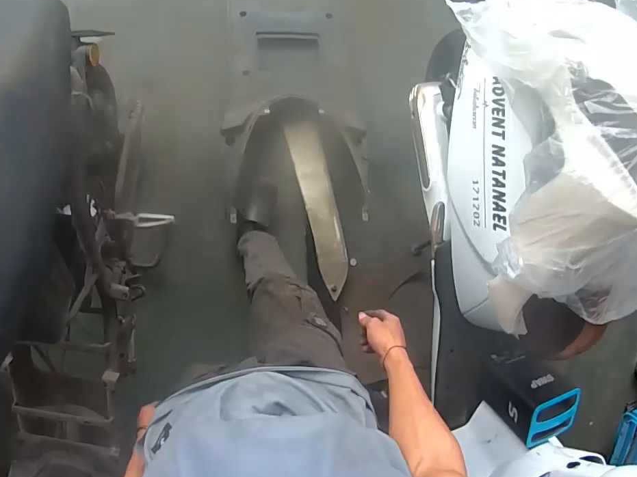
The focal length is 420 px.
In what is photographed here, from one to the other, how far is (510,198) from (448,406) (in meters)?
0.726

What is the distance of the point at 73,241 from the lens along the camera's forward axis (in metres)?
0.785

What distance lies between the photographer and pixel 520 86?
66.7 cm

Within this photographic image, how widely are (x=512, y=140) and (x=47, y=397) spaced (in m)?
1.421

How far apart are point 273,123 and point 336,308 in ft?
2.163

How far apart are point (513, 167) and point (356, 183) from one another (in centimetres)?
71.7

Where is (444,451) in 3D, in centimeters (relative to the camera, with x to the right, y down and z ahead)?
(16.0, 24.9, 44.6)

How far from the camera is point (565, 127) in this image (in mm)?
578

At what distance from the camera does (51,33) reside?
487mm

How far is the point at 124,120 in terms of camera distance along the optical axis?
963 millimetres

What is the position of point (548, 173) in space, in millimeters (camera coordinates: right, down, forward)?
(380, -112, 612)

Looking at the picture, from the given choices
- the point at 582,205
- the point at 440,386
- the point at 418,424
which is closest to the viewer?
the point at 418,424

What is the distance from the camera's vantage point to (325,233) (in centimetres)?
141.1

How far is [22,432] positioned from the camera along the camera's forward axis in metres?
0.909

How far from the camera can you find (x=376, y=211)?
4.904 ft

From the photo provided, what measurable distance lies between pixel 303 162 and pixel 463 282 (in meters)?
0.648

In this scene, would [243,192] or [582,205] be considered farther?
[243,192]

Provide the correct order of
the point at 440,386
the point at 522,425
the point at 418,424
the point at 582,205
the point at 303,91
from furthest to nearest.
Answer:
the point at 303,91, the point at 440,386, the point at 522,425, the point at 582,205, the point at 418,424

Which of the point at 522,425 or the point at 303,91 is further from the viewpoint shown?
the point at 303,91

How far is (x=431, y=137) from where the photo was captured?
1.173 metres

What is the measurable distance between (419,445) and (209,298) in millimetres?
934

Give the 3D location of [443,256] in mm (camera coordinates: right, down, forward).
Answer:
(329, 42, 1070)
